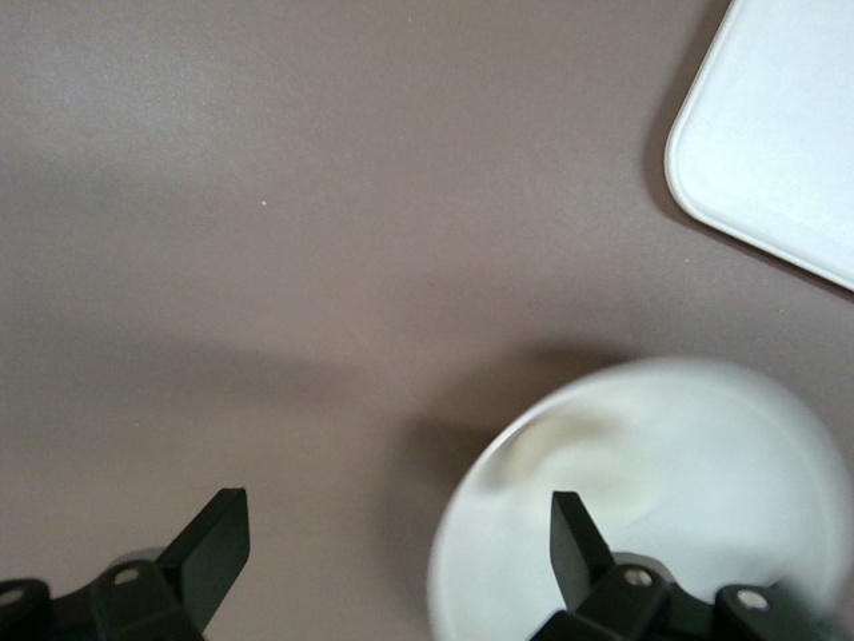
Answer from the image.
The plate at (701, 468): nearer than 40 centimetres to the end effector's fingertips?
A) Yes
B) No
A)
